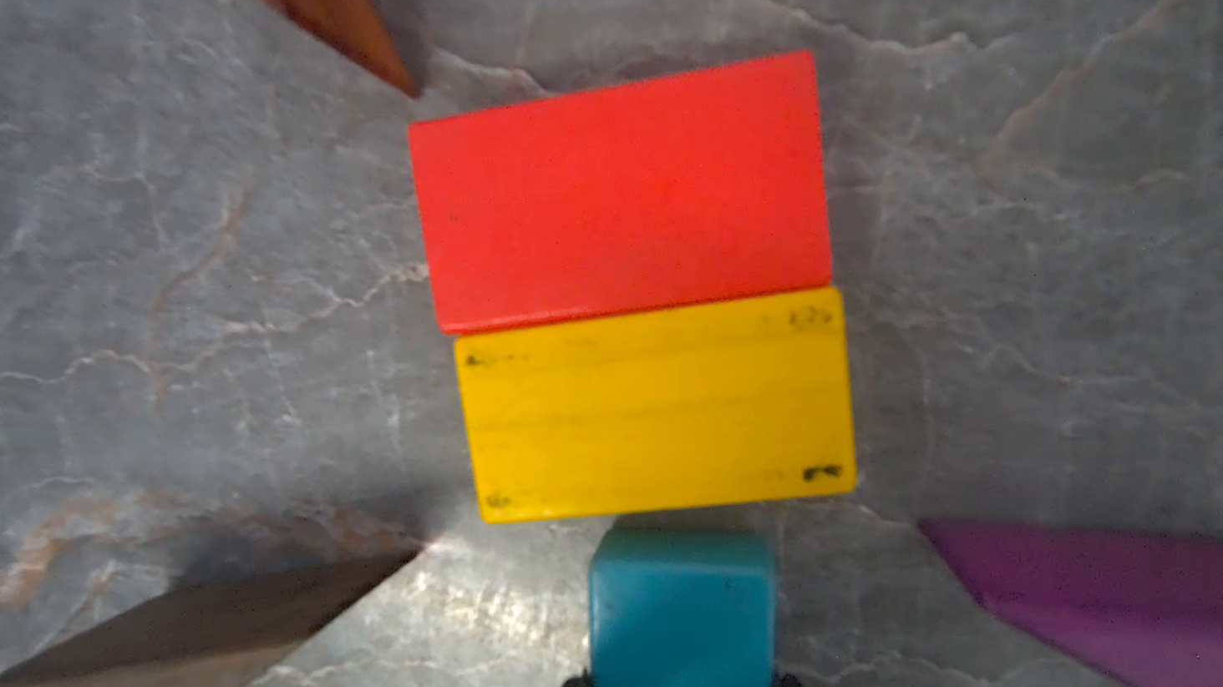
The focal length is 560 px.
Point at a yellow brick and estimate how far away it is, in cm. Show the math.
Position in the image: (693, 405)
Edges: (469, 436), (848, 388)
Size in pixels = √((848 - 469)² + (436 - 388)²) = 382 px
Physical size ≈ 5.7 cm
Depth = focal length × physical size / size in pixels = 560 × 5.7 / 382 = 8.4 cm
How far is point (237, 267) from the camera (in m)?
0.103
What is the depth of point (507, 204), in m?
0.082
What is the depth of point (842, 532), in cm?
9.7
